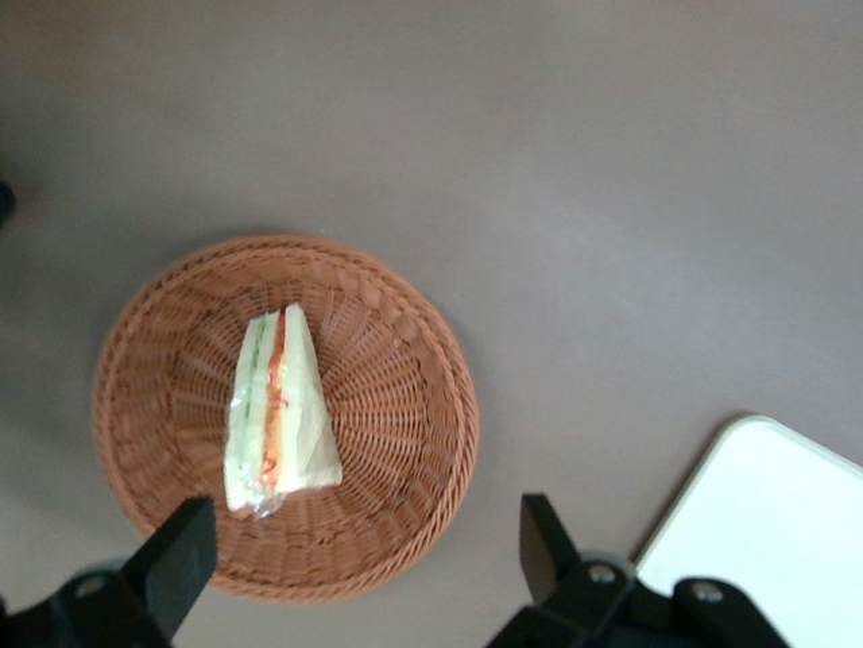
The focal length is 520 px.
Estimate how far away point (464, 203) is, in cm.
42.7
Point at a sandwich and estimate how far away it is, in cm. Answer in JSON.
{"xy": [277, 412], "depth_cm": 35.1}
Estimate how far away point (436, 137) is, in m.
0.418
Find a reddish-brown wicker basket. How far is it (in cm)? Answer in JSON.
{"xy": [406, 407], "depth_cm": 43.7}
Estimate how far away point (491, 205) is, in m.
0.427
